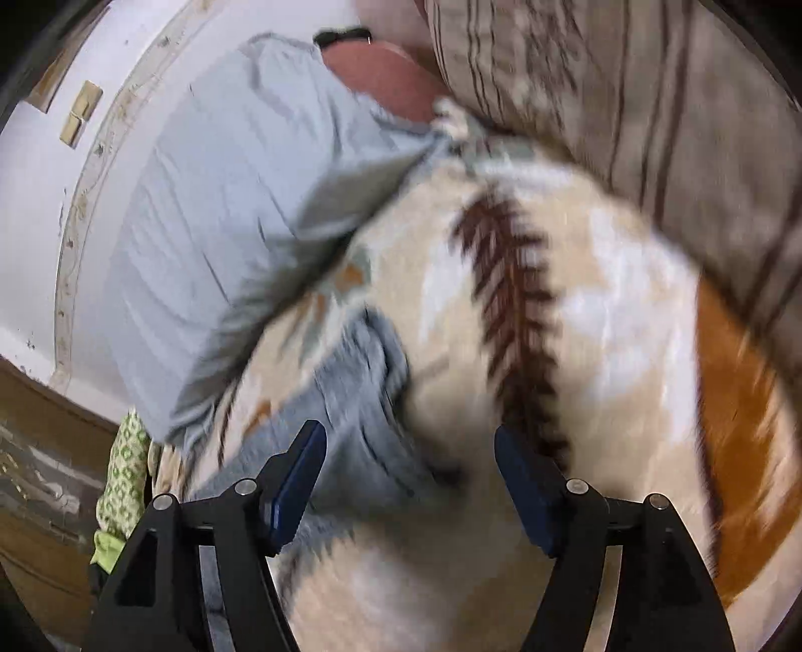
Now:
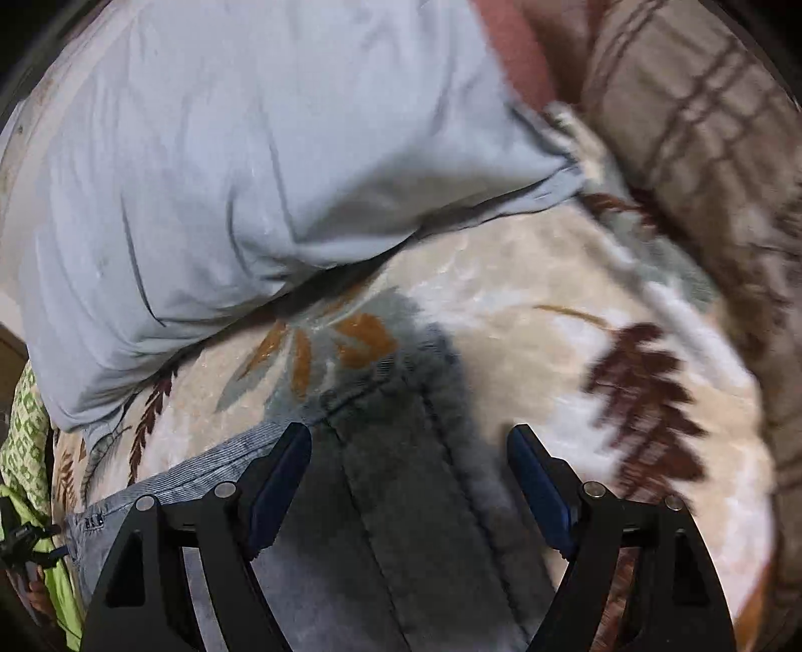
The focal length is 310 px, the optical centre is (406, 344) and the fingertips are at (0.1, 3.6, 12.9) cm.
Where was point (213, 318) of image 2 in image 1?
[267, 295]
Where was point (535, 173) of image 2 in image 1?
[414, 152]
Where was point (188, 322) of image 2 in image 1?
[252, 302]
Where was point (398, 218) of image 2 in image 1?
[347, 207]
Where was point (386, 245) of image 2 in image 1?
[349, 224]
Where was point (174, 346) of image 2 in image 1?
[246, 324]
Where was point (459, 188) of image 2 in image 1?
[370, 180]
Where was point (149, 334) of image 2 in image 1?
[229, 317]
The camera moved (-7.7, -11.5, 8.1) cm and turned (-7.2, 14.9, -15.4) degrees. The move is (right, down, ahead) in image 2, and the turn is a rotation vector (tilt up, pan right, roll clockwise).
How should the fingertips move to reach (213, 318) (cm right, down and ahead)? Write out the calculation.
Match in image 1: (267, 295)
Lens distortion: too large to triangulate
Estimated depth: about 15.9 cm
Right of the camera: about -11.6 cm
Down from the camera: about -1.5 cm
Offset = (right, down, depth) - fingertips = (-11.6, -1.5, 15.9) - (0.1, 3.6, 12.9) = (-11.7, -5.1, 3.0) cm
Would closing now pinch that exact spot? no
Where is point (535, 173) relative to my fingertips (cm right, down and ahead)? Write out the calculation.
Match in image 1: (414, 152)
Lens distortion: noticeable, but triangulation still works here
With the camera's turn undone = (414, 152) rotated by (7.2, -14.9, 15.4) degrees = (392, 91)
Shift in x = 392 - 535 = -143 px
Pixels from centre = 392 - 406 = -14 px
Depth = (focal length * move right - pixels from centre * move ahead) / shift = (310 * (-7.7) - (-14) * 8.1) / (-143) = (-2387 - (-113.4)) / (-143) = -2273.6 / (-143) = 15.9 cm
Right of the camera: about 8.0 cm
Down from the camera: about -10.6 cm
Offset = (right, down, depth) - fingertips = (8.0, -10.6, 15.9) - (0.1, 3.6, 12.9) = (7.9, -14.2, 3.0) cm
Would closing now pinch that exact spot? no
